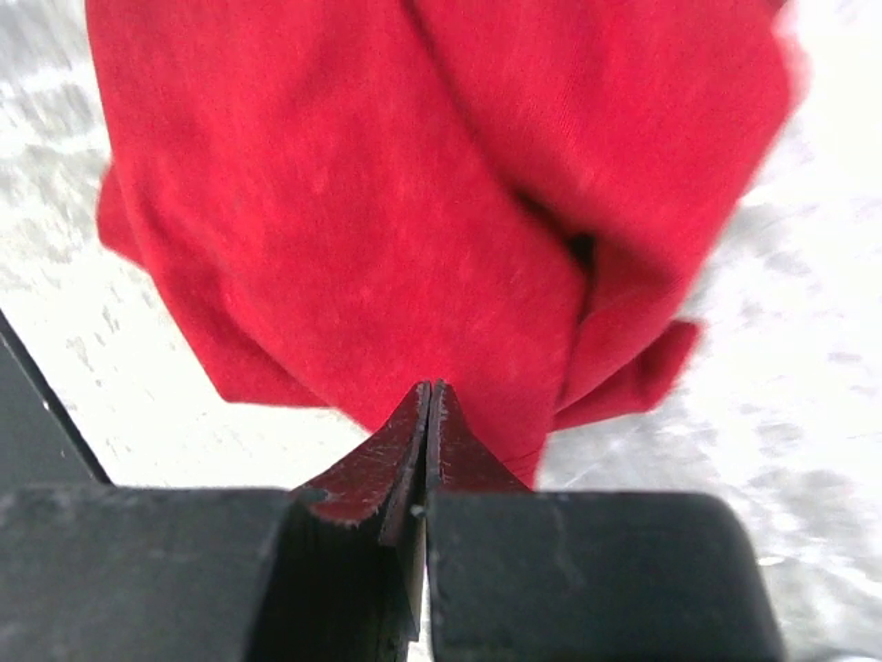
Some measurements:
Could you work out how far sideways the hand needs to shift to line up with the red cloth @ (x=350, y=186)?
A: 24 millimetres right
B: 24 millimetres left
B

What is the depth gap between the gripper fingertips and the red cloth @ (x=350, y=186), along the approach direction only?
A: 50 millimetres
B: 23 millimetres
A

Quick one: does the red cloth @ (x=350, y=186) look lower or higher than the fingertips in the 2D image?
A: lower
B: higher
B

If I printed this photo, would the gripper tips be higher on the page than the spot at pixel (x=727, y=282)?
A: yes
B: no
B

